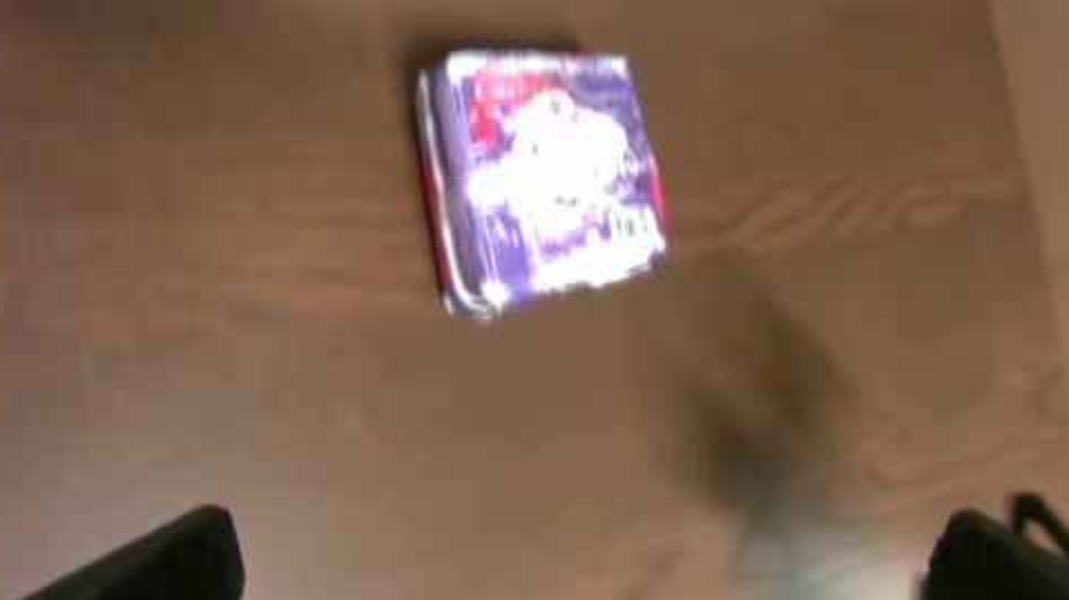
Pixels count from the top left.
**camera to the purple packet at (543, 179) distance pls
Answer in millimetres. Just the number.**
357

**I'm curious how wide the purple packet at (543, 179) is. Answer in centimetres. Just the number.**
12.5

